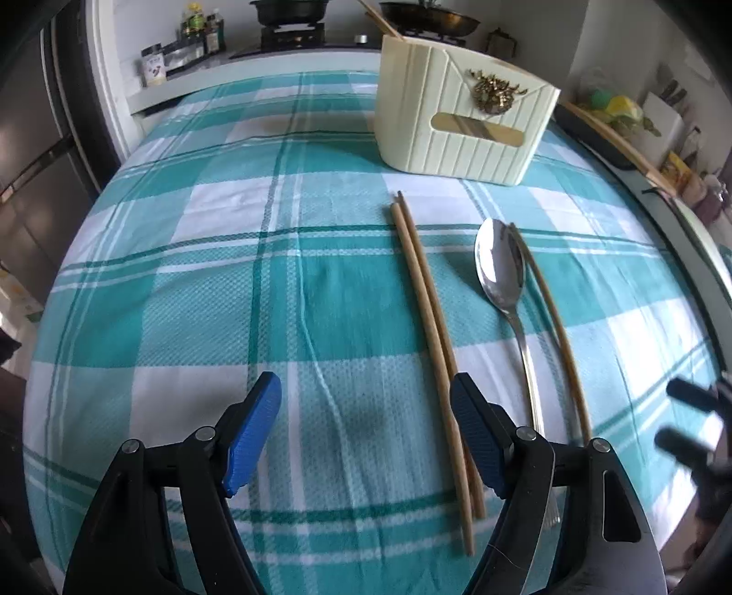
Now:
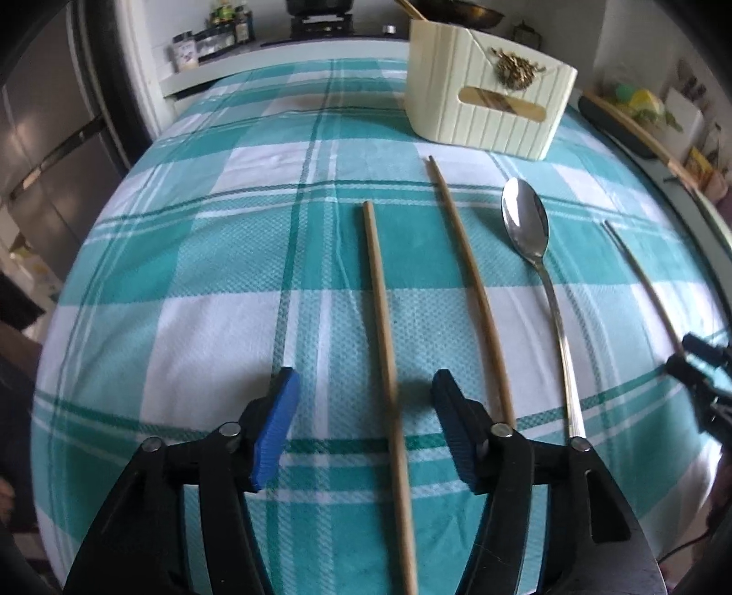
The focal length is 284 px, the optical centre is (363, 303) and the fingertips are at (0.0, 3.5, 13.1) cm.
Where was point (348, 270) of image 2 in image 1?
[313, 339]
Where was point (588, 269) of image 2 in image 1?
[564, 310]
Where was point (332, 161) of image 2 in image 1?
[296, 202]
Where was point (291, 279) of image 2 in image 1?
[256, 351]
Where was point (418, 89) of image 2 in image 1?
[389, 113]
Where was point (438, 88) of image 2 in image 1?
[410, 113]
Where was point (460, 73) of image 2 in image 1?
[433, 97]
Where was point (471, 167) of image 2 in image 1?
[443, 201]
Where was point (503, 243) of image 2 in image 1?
[475, 293]
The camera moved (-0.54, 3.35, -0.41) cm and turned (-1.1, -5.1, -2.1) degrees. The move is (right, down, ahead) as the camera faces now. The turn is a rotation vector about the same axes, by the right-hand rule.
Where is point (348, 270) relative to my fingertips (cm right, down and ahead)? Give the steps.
Same point in image 1: (313, 339)
Lens distortion: small
Corrected for the turn = (313, 339) rotated by (1.1, 5.1, 2.1) degrees = (338, 332)
Disparity in y = 332 − 270 = 62 px
Pixels from centre = 332 − 303 = 29 px
Depth = (focal length × move down − pixels from centre × move ahead) ÷ disparity = (284 × 3.35 − 29 × (-0.41)) ÷ 62 = (951.4 − (-11.89)) ÷ 62 = 963.29 ÷ 62 = 15.5 cm
Right of the camera = (x − centre x) × depth ÷ focal length = (348 − 363) × 15.5 ÷ 284 = -0.8 cm
Down from the camera = (y − centre y) × depth ÷ focal length = (270 − 303) × 15.5 ÷ 284 = -1.8 cm
From the fingertips = (right, down, depth) − fingertips = (-0.8, -1.8, 15.5) − (0.0, 3.5, 13.1) = (-0.8, -5.3, 2.4) cm
Between the fingers? no
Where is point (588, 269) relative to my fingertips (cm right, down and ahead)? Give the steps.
Same point in image 1: (564, 310)
Lens distortion: too large to triangulate
Depth ≈ 16.4 cm
Right of the camera ≈ 17.1 cm
Down from the camera ≈ -2.6 cm
From the fingertips = (right, down, depth) − fingertips = (17.1, -2.6, 16.4) − (0.0, 3.5, 13.1) = (17.1, -6.1, 3.3) cm
Between the fingers? no
